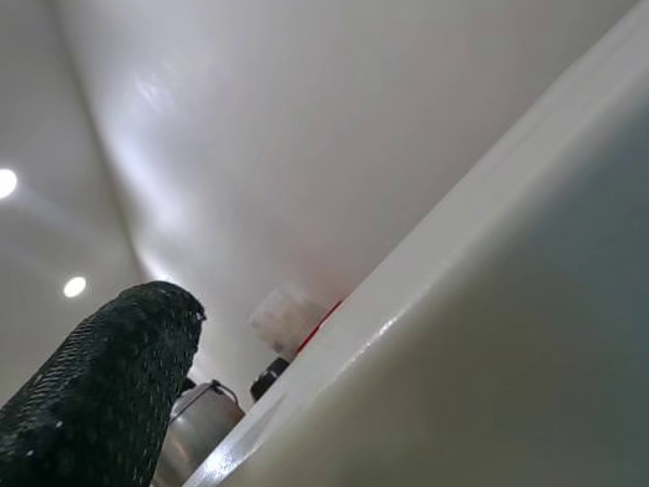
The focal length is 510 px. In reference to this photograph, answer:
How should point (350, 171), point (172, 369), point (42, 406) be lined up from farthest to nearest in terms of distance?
1. point (350, 171)
2. point (172, 369)
3. point (42, 406)

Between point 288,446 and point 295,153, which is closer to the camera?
point 288,446

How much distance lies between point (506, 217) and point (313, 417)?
0.126 feet

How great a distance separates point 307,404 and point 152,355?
0.025 metres

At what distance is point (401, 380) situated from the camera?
7.0 centimetres

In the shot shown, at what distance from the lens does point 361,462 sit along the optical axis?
72 mm

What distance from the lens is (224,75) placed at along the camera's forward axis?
86.2 cm

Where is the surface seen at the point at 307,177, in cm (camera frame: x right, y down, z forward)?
(-3.0, -11.2, 86.0)

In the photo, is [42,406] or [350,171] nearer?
[42,406]

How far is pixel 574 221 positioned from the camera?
0.063m

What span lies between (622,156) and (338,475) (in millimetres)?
57

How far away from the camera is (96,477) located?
6.1cm

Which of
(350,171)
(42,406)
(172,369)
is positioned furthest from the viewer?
(350,171)

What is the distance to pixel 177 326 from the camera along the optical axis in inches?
3.47

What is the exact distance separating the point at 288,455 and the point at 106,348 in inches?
1.18

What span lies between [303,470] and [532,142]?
0.196 feet

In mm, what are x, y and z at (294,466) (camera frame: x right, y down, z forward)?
(-4, 32, 72)

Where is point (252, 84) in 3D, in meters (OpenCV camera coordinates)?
(-0.120, -0.264, 0.840)

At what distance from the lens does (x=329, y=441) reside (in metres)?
0.072

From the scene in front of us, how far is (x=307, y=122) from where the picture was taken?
817 millimetres

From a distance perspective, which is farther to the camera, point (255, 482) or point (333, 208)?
point (333, 208)

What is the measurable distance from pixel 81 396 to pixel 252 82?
2.727 feet

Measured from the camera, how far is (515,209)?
6.6 cm
